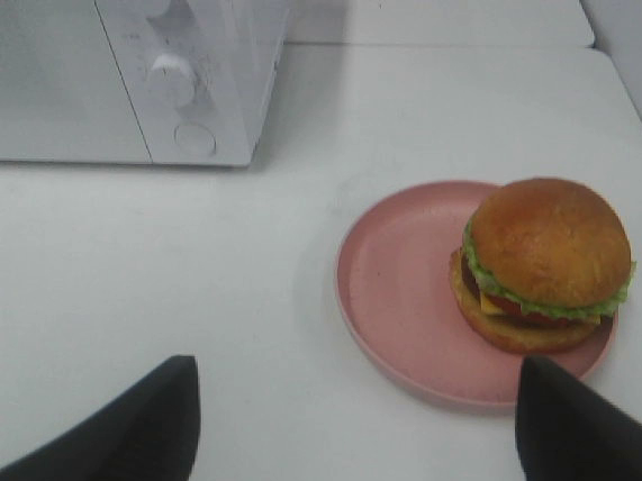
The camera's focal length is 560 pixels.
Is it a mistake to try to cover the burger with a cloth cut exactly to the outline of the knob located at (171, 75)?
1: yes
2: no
1
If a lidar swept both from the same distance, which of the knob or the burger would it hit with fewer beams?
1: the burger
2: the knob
2
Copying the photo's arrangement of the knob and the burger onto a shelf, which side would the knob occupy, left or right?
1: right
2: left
2
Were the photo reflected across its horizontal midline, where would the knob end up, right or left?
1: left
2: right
1
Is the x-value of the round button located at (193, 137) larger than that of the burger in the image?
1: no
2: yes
1
